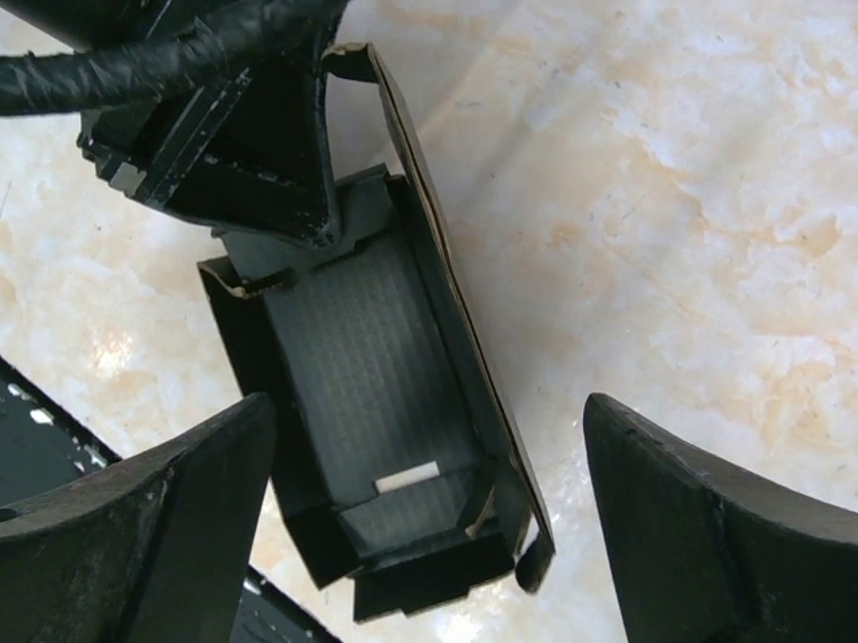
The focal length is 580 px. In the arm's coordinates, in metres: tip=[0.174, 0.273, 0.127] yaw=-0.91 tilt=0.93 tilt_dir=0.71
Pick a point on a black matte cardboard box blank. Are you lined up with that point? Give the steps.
Black matte cardboard box blank: pixel (406, 488)
Going straight down, the gripper lands at: (448, 385)
Gap right in the picture ≈ -0.018 m
Gap up in the picture ≈ -0.046 m
Picture right, in the arm's axes = (cos(yaw), sin(yaw)) = (cos(-0.91), sin(-0.91)) = (0.614, -0.790)
Picture up, in the arm's axes = (-sin(yaw), cos(yaw)) = (0.790, 0.614)
Move = gap right × picture right + gap up × picture up = -0.018 × (0.614, -0.790) + (-0.046) × (0.790, 0.614) = (-0.047, -0.014) m
Target = tip + move = (0.174, 0.273) + (-0.047, -0.014) = (0.127, 0.259) m
Length of the move = √((-0.047)² + (-0.014)²) = 0.049 m
Lined up (within 0.02 m)? 0.049 ≥ 0.02, so no
